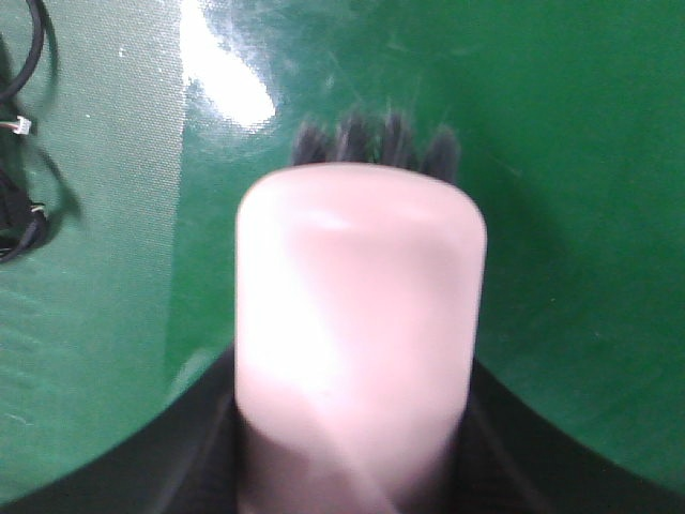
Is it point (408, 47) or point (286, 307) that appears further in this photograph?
point (408, 47)

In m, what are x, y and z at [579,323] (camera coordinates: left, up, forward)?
(-0.101, -0.035, 0.224)

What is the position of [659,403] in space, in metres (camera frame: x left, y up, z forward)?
(-0.139, -0.071, 0.231)

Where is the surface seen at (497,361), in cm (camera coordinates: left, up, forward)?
(-6.9, -5.3, 23.2)

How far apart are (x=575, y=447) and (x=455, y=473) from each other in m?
0.031

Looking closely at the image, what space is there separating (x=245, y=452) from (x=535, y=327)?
16.5 centimetres

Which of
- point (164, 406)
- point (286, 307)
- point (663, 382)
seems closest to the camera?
point (286, 307)

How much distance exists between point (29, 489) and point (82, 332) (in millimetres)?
97

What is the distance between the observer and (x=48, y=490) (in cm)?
6.4

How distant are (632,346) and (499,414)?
169 mm

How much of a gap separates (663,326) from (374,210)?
0.646 feet

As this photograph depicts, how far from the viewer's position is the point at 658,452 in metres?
0.238

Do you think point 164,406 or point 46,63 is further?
point 164,406

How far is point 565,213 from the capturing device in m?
0.212

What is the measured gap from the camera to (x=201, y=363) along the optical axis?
0.805 feet

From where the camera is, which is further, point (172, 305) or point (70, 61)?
point (172, 305)

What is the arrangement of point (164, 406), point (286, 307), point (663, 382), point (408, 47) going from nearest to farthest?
point (286, 307)
point (408, 47)
point (663, 382)
point (164, 406)

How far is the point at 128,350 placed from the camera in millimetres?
246

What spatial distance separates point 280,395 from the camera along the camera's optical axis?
8.5 centimetres

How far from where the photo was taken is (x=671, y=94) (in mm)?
199

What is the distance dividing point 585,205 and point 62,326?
23.3 centimetres

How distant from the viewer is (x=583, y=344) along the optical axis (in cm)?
22.7

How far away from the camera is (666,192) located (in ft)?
0.680
